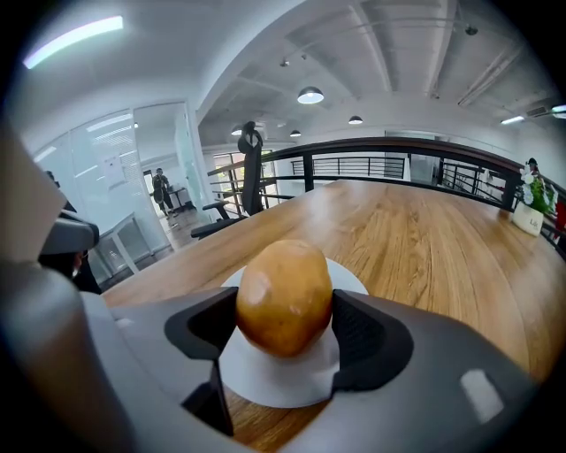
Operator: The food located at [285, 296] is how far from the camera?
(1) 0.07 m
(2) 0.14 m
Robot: (1)
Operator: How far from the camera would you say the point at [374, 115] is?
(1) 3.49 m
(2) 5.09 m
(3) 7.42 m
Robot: (1)
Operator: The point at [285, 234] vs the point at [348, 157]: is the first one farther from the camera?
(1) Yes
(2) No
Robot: (2)
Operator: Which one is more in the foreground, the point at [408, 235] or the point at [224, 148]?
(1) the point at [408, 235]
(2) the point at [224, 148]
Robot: (1)
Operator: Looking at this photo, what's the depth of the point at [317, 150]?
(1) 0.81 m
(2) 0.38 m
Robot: (1)
